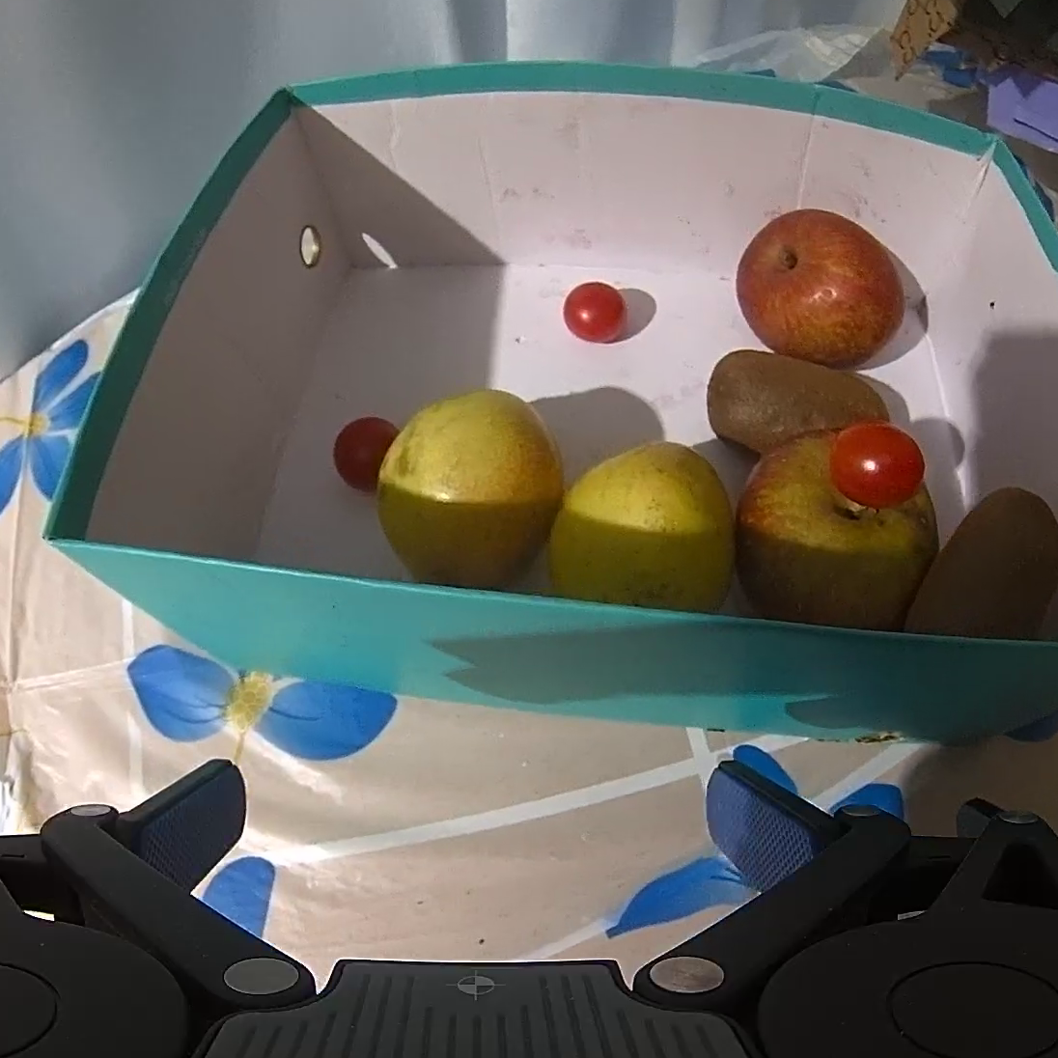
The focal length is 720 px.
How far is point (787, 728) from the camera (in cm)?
20.9
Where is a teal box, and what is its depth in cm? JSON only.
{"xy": [382, 248], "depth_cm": 31.1}
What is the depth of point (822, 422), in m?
0.219
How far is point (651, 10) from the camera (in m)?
0.321
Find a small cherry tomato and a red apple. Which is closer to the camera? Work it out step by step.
Small cherry tomato: pixel (361, 444), depth ≈ 25.9 cm
Red apple: pixel (821, 292), depth ≈ 22.5 cm
Comparison: 22.5 < 25.9
Closer to the camera: red apple
